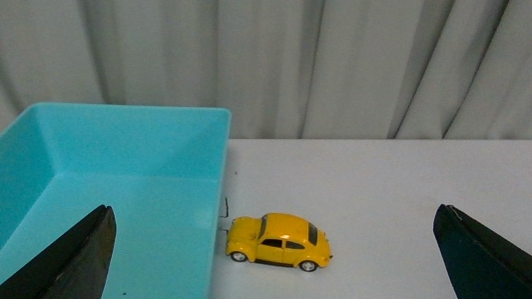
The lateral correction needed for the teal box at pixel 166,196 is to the left.
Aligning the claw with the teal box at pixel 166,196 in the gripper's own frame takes 9.0 centimeters to the left and 25.0 centimeters down.
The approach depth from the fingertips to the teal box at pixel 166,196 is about 30.1 centimeters.
